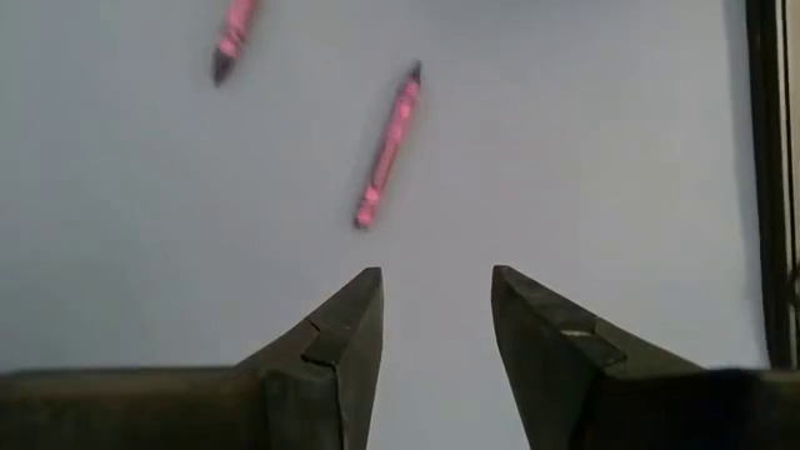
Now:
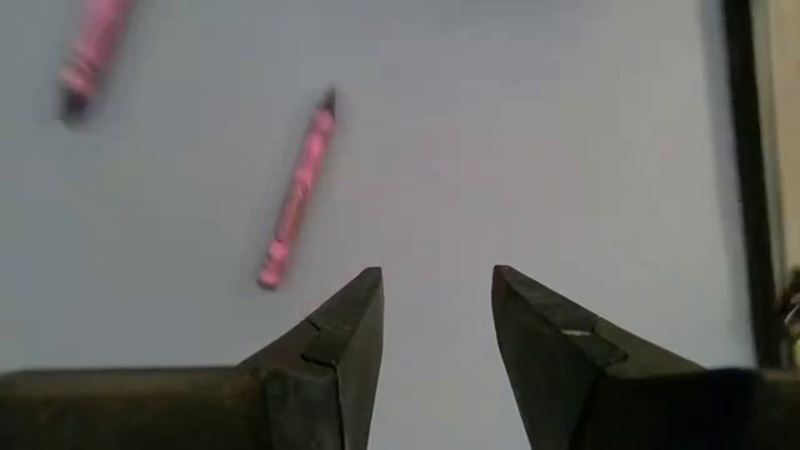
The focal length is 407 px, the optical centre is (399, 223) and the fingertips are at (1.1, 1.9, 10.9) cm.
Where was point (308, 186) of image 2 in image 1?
[398, 142]
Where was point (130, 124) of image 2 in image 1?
[263, 85]
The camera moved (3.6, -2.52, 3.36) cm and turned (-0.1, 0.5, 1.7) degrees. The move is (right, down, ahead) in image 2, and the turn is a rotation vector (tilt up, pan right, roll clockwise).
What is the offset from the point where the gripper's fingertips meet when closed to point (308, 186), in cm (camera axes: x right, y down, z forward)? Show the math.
Same point in image 1: (398, 142)
Lens distortion: small
With the camera's turn undone = (398, 142) rotated by (0.1, -0.5, -1.7) degrees = (392, 141)
Parallax in x = 392 - 308 = 84 px
Pixels from centre = 392 - 399 = -7 px
Depth = (focal length * move right - pixels from centre * move ahead) / parallax = (407 * 3.6 - (-7) * 3.36) / 84 = (1465.2 - (-23.52)) / 84 = 1488.72 / 84 = 17.7 cm
Right of the camera = (x - centre x) * depth / focal length = (308 - 399) * 17.7 / 407 = -4.0 cm
Down from the camera = (y - centre y) * depth / focal length = (186 - 223) * 17.7 / 407 = -1.6 cm
Offset = (right, down, depth) - fingertips = (-4.0, -1.6, 17.7) - (1.1, 1.9, 10.9) = (-5.1, -3.5, 6.8) cm
Would closing now pinch that exact spot? no
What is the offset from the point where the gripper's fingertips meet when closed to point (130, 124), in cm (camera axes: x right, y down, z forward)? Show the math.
Same point in image 1: (263, 85)
Lens distortion: small
With the camera's turn undone = (263, 85) rotated by (0.1, -0.5, -1.7) degrees = (255, 88)
Parallax in x = 255 - 130 = 125 px
Pixels from centre = 255 - 399 = -144 px
Depth = (focal length * move right - pixels from centre * move ahead) / parallax = (407 * 3.6 - (-144) * 3.36) / 125 = (1465.2 - (-483.84)) / 125 = 1949.04 / 125 = 15.6 cm
Right of the camera = (x - centre x) * depth / focal length = (130 - 399) * 15.6 / 407 = -10.3 cm
Down from the camera = (y - centre y) * depth / focal length = (124 - 223) * 15.6 / 407 = -3.8 cm
Offset = (right, down, depth) - fingertips = (-10.3, -3.8, 15.6) - (1.1, 1.9, 10.9) = (-11.4, -5.7, 4.7) cm
Would closing now pinch that exact spot? no
